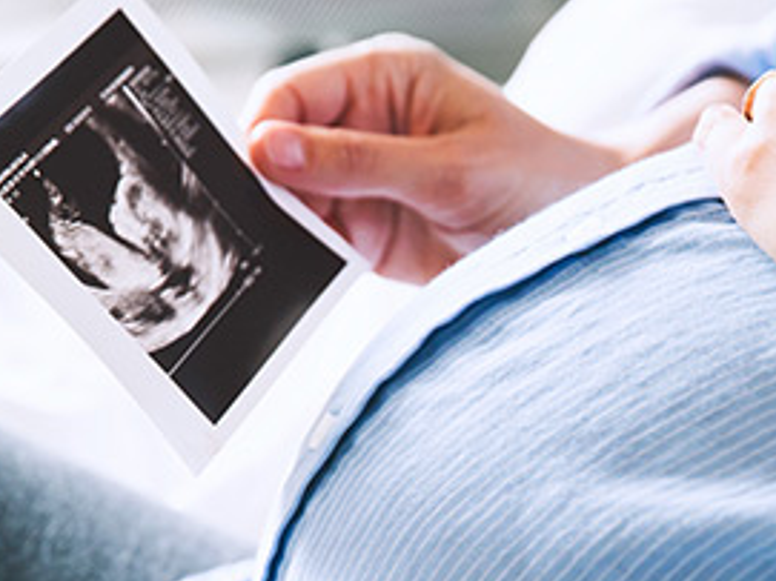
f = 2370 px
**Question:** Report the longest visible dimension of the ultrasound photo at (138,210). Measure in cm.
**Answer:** Approximately 11.5 cm.

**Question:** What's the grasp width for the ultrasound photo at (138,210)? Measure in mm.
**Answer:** Approximately 70 mm.

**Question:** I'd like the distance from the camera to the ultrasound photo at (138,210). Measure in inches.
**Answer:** Approximately 27.1 in.

